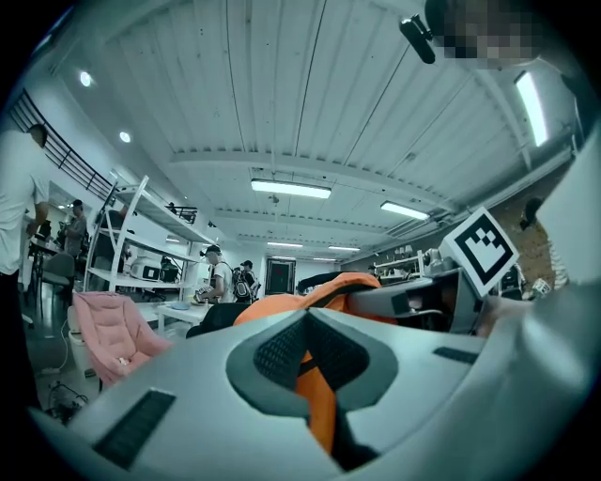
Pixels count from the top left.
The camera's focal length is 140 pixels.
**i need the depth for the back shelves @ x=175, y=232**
I'd say 79.1 in.

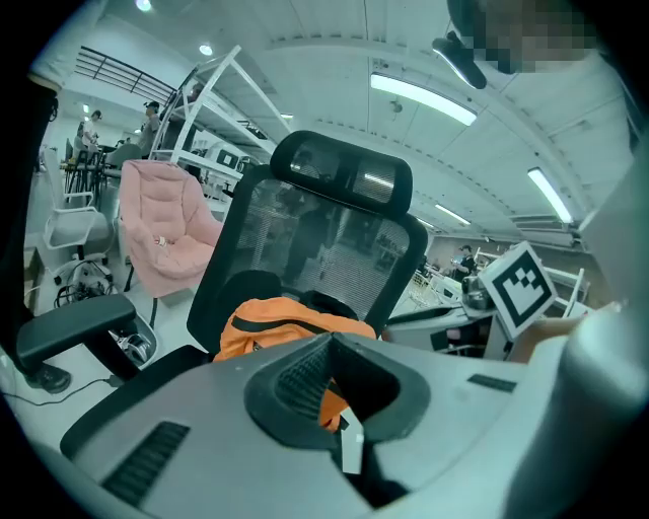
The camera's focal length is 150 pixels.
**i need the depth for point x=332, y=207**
I'd say 15.0 in.

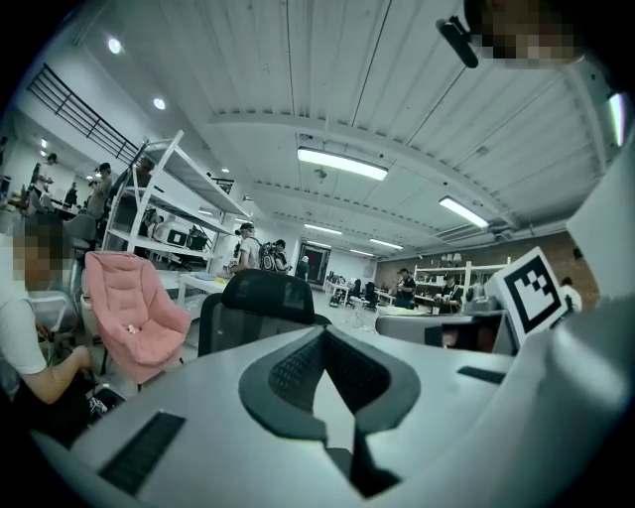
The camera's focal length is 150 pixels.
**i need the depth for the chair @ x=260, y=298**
I'd say 21.0 in.

